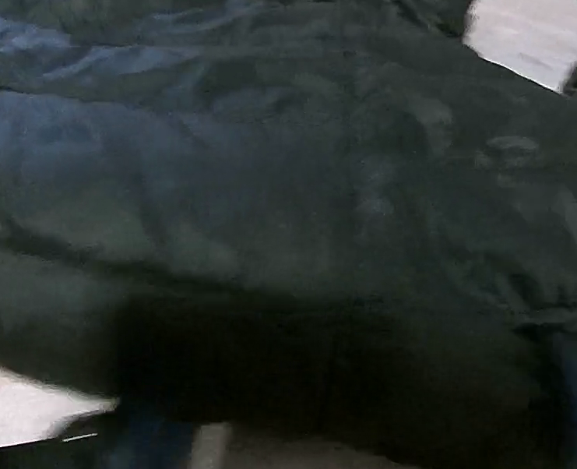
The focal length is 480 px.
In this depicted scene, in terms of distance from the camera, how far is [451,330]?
0.100 m

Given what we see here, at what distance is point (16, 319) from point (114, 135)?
53 millimetres

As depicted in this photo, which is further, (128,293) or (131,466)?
(128,293)

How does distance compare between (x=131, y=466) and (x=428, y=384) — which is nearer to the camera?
(x=131, y=466)

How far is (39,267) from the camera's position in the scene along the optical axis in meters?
0.104

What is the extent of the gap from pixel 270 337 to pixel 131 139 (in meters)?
0.062

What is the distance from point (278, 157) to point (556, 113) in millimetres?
91

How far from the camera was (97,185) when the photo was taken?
0.356 feet

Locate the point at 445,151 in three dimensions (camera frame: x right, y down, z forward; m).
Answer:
(0.042, -0.022, 0.122)

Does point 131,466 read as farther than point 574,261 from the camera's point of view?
No

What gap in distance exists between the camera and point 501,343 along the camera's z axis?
0.099 meters

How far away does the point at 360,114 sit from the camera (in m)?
0.129

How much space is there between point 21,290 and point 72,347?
19 mm

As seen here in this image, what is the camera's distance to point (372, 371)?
0.319ft

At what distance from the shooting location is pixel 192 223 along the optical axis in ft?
0.344

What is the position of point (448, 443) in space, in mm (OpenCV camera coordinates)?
(34, 47, 95)

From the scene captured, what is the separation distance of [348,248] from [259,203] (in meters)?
0.023

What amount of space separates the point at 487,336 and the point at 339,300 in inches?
1.38

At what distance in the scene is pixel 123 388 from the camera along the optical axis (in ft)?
0.312

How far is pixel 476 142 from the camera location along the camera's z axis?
4.89 inches

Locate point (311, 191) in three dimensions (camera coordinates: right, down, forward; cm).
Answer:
(0.5, -1.0, 11.2)
